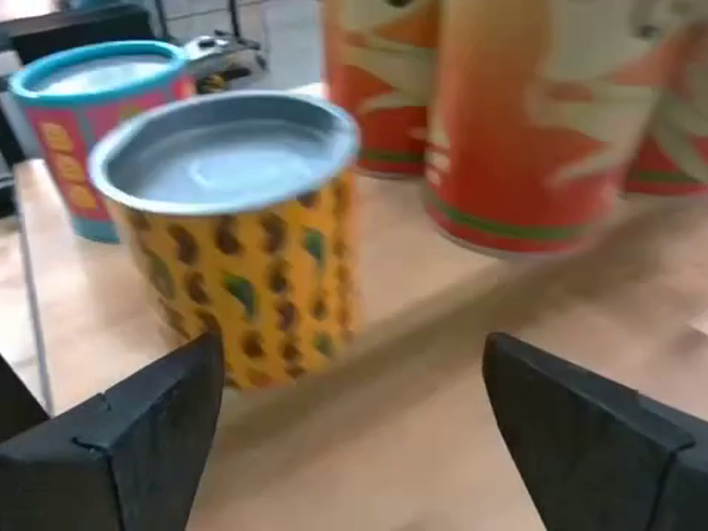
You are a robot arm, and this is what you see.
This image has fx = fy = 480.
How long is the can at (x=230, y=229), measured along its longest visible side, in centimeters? 8.0 centimeters.
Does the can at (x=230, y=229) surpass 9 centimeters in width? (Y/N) N.
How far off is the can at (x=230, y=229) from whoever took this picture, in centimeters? 9.5 centimeters.
